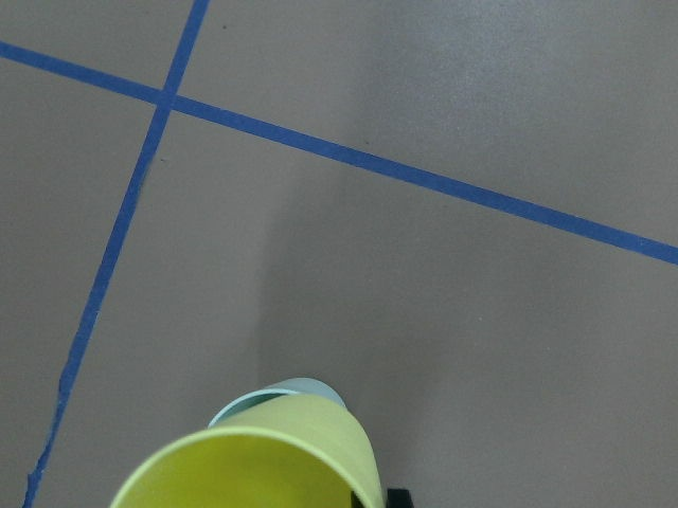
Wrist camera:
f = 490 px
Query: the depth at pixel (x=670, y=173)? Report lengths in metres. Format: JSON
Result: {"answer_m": 0.30}
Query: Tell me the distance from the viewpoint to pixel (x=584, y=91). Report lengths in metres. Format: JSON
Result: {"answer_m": 0.30}
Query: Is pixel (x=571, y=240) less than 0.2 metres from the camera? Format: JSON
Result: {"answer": false}
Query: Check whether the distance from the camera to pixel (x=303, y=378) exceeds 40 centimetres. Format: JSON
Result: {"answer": false}
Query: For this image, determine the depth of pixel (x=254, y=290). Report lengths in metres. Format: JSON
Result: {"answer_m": 0.31}
